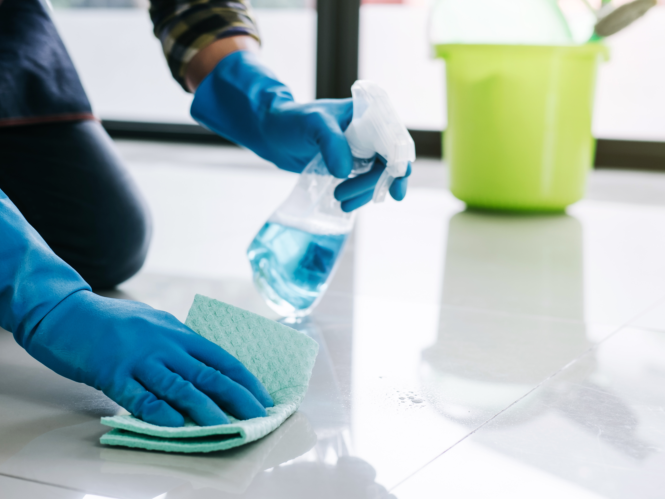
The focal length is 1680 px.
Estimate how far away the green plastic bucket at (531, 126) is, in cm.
213.8
